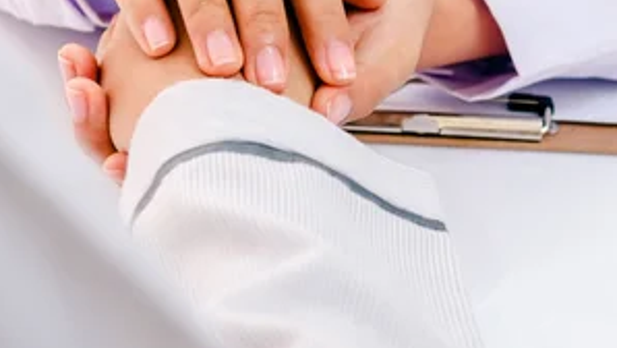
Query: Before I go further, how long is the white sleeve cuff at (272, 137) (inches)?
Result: ~4in
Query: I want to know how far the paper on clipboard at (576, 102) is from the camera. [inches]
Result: ~37in
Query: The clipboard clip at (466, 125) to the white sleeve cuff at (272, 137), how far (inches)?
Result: ~8in
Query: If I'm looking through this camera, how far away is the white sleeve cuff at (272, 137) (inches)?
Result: ~28in
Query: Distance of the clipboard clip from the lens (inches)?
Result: ~35in
